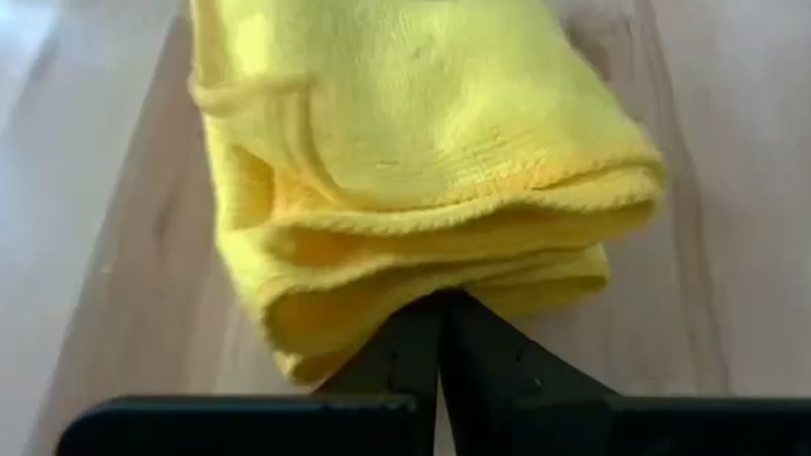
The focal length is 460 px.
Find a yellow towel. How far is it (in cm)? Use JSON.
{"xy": [435, 163], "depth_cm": 9.6}
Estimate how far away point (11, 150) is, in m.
0.151
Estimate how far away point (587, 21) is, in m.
0.178
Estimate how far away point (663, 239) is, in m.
0.145
